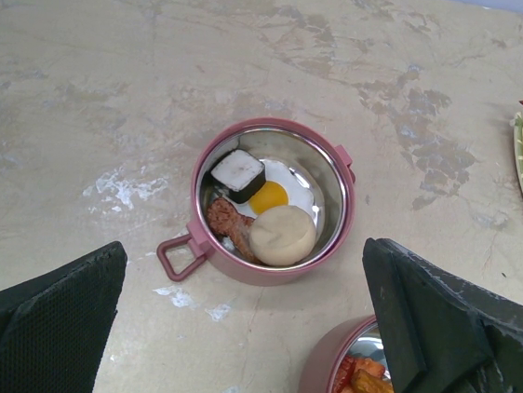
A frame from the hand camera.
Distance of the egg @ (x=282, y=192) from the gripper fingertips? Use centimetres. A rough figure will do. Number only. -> 26
